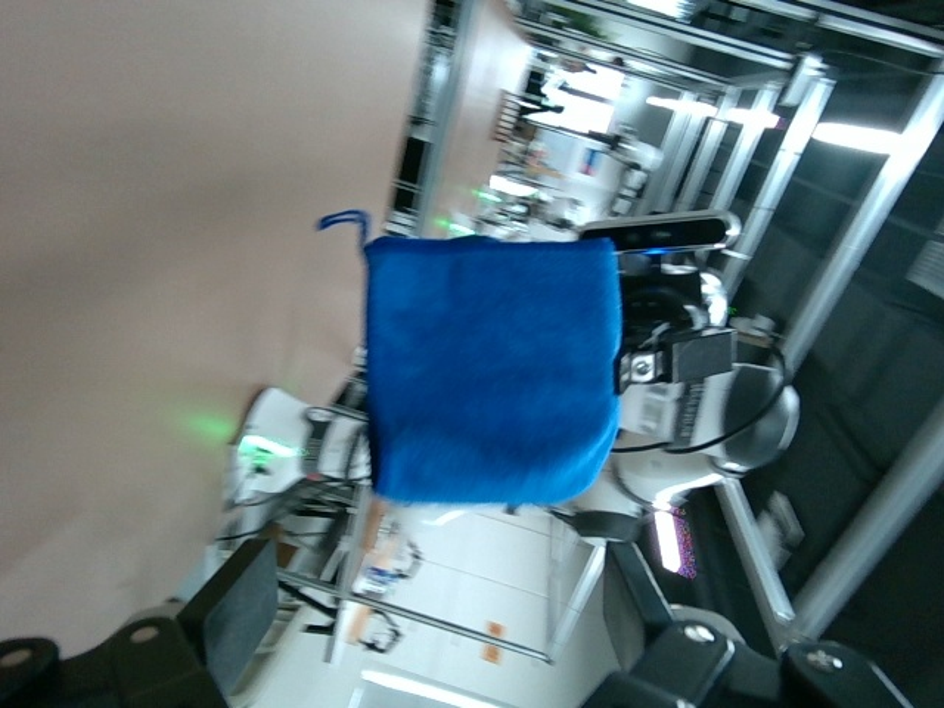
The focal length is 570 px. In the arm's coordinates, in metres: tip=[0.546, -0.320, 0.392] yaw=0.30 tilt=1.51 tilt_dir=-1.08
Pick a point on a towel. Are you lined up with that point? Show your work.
Towel: pixel (494, 369)
Going straight down, the gripper lands: left of the image
Offset right in the image ≈ 0.065 m
Offset up in the image ≈ -0.033 m
Image right, in the arm's axes = (cos(yaw), sin(yaw)) = (cos(0.30), sin(0.30)) = (0.955, 0.296)
Image up, in the arm's axes = (-sin(yaw), cos(yaw)) = (-0.296, 0.955)
Move = offset right × image right + offset up × image up = 0.065 × (0.955, 0.296) + (-0.033) × (-0.296, 0.955) = (0.072, -0.012) m
New position = tip + move = (0.546, -0.320) + (0.072, -0.012) = (0.618, -0.332) m
Distance to move = √(0.072² + (-0.012)²) = 0.073 m
Lined up (within 0.02 m)? 0.073 ≥ 0.02, so no
